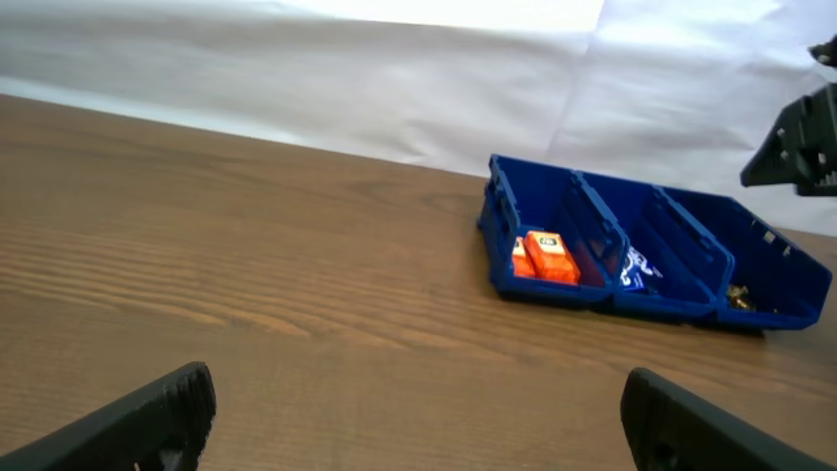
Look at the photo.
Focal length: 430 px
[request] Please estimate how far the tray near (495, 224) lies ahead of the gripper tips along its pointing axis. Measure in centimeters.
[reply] 31.6 centimetres
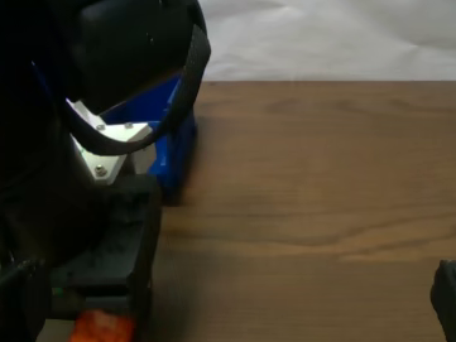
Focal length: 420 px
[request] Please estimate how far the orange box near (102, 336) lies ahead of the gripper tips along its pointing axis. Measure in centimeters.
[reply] 7.9 centimetres
